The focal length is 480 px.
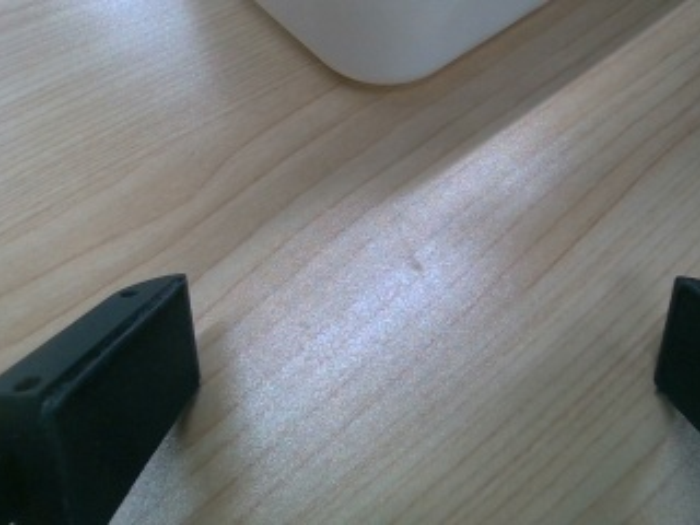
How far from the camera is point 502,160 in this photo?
11.9cm

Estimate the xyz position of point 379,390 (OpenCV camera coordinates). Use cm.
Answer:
(0.6, 2.6, 9.6)

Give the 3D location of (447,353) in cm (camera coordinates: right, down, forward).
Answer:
(2.1, 1.9, 9.8)

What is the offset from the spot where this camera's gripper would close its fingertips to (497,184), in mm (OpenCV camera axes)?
(19, -27, 3)

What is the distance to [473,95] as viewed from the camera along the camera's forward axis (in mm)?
129

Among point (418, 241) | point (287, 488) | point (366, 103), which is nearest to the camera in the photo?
point (287, 488)

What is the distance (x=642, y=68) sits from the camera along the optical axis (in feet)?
0.43

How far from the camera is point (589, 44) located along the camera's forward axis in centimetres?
13.5

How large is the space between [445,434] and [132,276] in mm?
77

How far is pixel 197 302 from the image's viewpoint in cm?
10.7

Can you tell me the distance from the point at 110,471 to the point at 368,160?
0.09 m

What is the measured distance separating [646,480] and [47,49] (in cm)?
19.0

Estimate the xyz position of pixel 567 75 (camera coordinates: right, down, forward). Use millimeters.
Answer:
(62, -53, 131)

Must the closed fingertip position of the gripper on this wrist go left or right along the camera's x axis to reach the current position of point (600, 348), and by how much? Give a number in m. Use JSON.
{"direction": "right", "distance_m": 0.035}

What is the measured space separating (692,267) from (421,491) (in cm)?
7.8

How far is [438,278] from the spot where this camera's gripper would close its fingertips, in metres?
0.008

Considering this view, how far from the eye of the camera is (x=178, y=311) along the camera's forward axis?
81 millimetres

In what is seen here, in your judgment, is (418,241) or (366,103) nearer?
(418,241)

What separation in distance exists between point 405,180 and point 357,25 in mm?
38

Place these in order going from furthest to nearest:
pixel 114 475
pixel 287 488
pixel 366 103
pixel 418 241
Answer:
pixel 366 103
pixel 418 241
pixel 287 488
pixel 114 475

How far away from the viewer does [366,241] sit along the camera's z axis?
11.1 centimetres

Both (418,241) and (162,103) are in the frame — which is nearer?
(418,241)

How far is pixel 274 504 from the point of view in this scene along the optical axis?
0.09 metres

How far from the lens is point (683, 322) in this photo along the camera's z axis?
7.3cm

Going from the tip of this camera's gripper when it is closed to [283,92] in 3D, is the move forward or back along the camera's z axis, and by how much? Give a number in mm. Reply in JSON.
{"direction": "forward", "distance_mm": 22}

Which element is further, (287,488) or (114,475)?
(287,488)

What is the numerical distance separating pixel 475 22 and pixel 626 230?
64 millimetres
